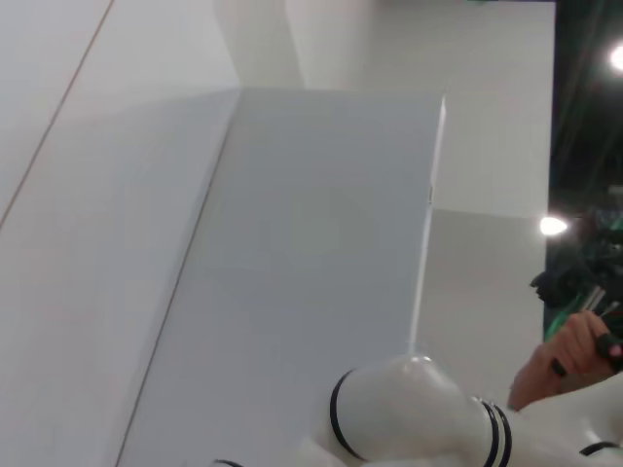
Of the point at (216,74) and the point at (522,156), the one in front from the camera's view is the point at (216,74).
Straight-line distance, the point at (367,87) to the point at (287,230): 1.56 metres.
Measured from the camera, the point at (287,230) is 1.01 metres away.
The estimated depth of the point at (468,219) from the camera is 2.09 metres.
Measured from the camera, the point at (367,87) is 2.42 metres away.
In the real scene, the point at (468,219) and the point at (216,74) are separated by 1.25 metres, point to point.
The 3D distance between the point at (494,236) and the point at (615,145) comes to 2.48 metres.
